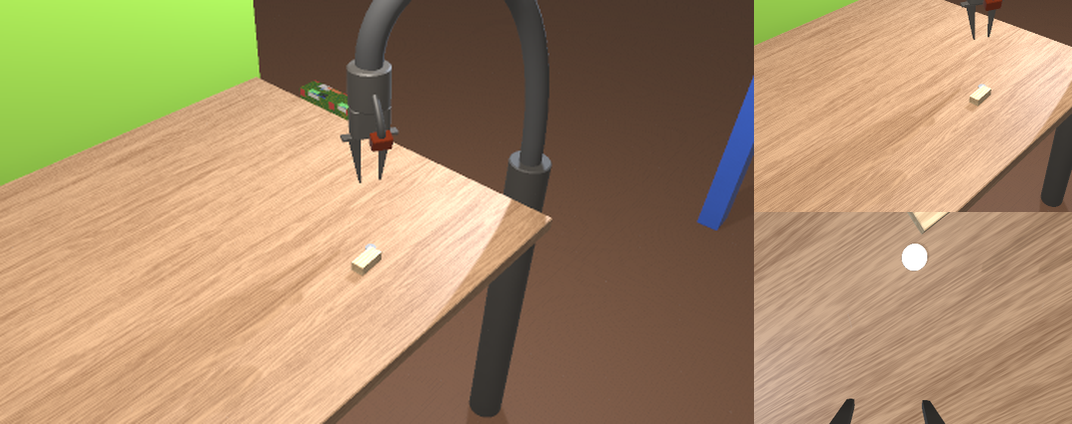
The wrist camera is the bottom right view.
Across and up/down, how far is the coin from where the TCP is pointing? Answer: 0.8 in to the right, 2.8 in up.
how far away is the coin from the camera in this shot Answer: 7.5 in.
